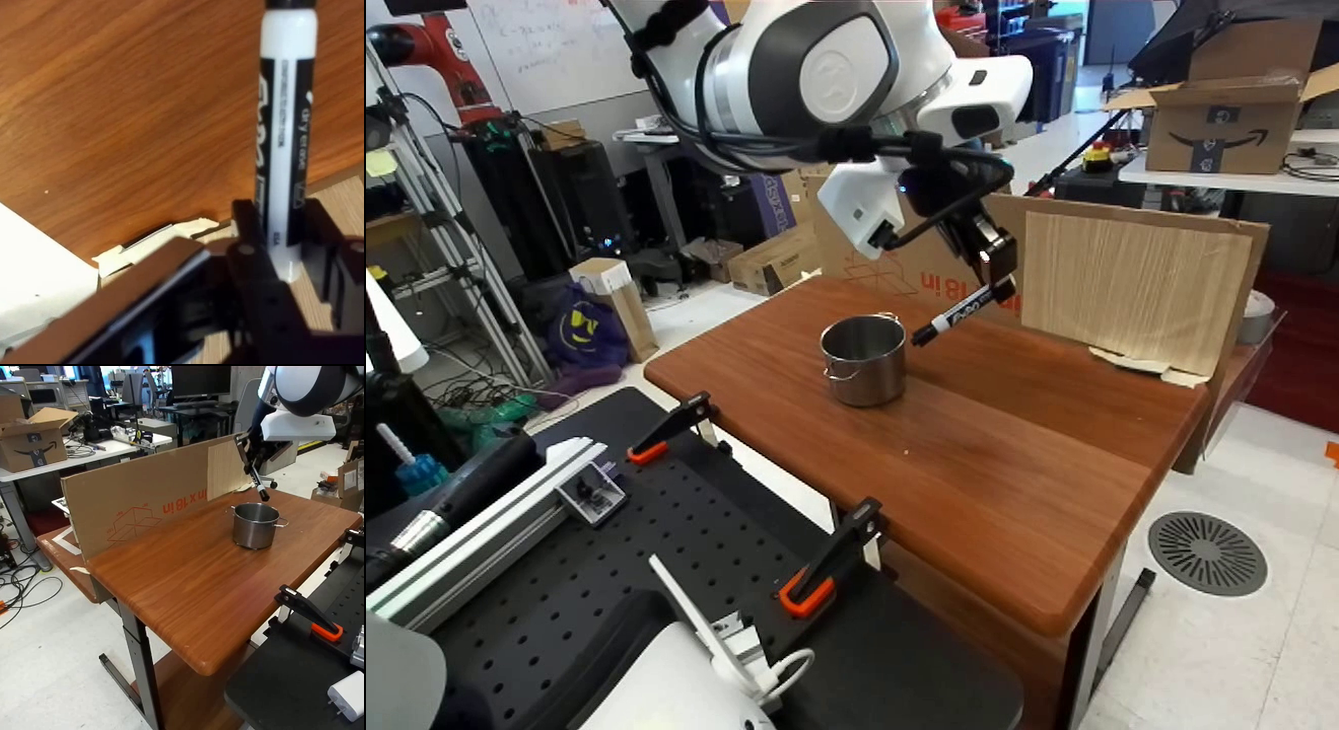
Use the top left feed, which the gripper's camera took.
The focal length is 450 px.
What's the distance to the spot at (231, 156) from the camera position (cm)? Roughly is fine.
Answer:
28
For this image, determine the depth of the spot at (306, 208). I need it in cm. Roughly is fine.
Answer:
16
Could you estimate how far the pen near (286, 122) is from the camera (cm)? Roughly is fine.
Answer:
14
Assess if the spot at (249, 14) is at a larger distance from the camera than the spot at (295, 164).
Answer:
Yes.
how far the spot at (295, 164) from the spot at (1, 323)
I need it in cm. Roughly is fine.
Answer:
199
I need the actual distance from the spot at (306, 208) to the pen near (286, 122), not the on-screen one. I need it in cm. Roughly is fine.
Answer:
4
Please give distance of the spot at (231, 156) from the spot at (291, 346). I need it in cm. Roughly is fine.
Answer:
20
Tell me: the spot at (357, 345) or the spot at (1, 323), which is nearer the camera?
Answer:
spot at (357, 345)
